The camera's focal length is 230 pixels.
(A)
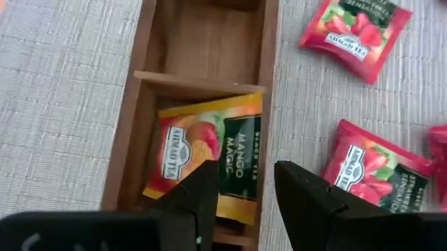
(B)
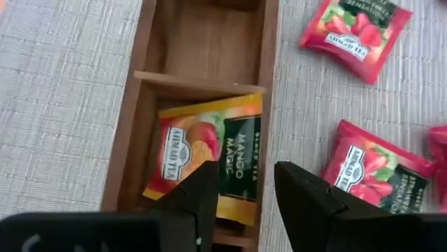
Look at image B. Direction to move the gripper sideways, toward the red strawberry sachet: right.
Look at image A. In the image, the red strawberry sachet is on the right.
